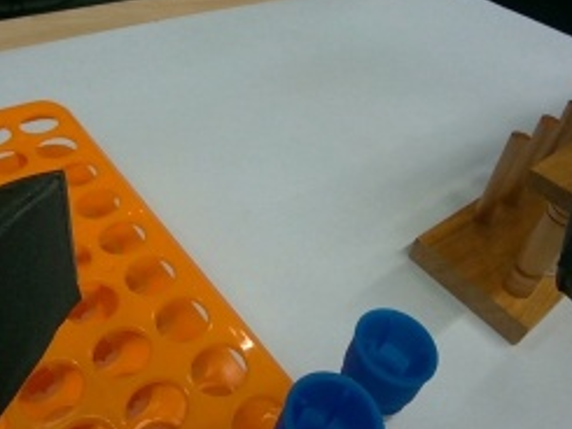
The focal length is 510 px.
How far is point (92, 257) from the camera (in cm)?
19.0
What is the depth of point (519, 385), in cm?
22.5
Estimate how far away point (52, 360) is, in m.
0.158
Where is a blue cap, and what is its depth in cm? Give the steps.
Location: (328, 418)
Edges: (283, 412), (377, 412)
Apparent size = 377 − 283 = 94 px
Physical size ≈ 1.6 cm
Distance = focal length × physical size ÷ apparent size = 510 × 1.6 ÷ 94 = 8.7 cm
